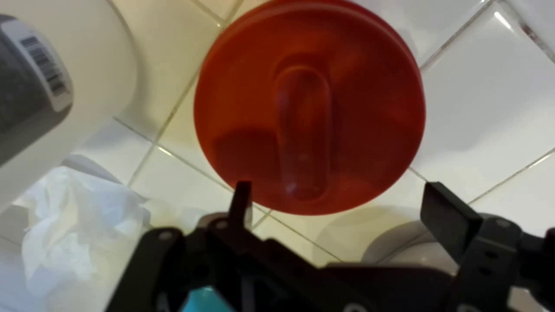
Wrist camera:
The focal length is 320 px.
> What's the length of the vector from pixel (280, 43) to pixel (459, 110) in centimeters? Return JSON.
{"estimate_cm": 13.6}
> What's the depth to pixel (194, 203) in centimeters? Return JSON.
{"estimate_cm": 27.9}
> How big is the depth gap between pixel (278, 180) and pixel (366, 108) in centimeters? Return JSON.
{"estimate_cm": 2.6}
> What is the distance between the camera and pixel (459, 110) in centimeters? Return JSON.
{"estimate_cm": 20.7}
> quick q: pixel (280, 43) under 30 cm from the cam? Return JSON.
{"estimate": true}
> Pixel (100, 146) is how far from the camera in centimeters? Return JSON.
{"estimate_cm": 25.9}
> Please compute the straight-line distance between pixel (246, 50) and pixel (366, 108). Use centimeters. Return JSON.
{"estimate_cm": 6.2}
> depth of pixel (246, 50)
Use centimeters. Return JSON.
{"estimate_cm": 14.3}
